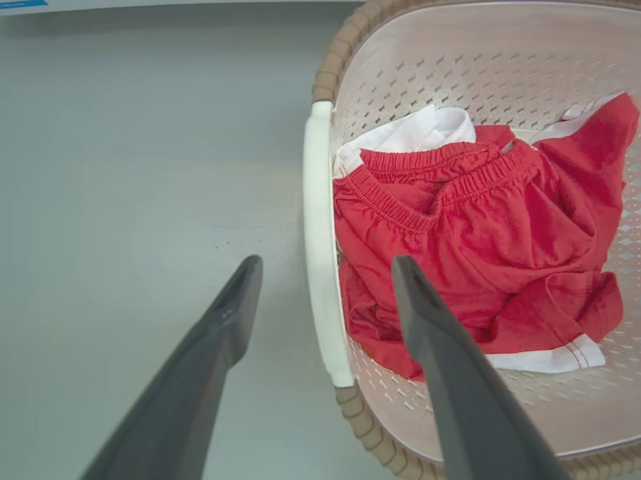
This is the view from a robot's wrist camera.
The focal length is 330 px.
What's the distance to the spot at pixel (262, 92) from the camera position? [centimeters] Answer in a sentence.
The estimated depth of the spot at pixel (262, 92) from the camera is 28.4 centimeters.

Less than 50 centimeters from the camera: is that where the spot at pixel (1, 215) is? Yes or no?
Yes.

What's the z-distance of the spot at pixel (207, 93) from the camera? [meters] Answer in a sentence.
Along the camera's viewing axis, the spot at pixel (207, 93) is 0.279 meters out.

